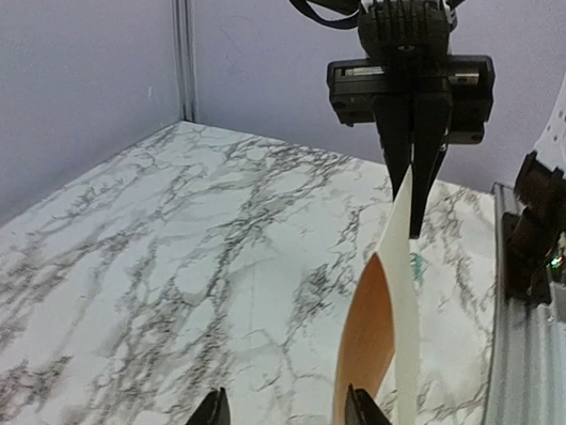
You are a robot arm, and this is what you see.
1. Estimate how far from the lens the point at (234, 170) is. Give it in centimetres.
61.8 cm.
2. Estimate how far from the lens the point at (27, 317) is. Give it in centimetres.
33.6 cm.
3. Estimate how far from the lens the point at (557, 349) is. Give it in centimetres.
30.8 cm.
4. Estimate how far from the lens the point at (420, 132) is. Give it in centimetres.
18.3 cm.
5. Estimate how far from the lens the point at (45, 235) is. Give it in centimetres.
46.2 cm.
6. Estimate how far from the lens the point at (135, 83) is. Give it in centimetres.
70.2 cm.
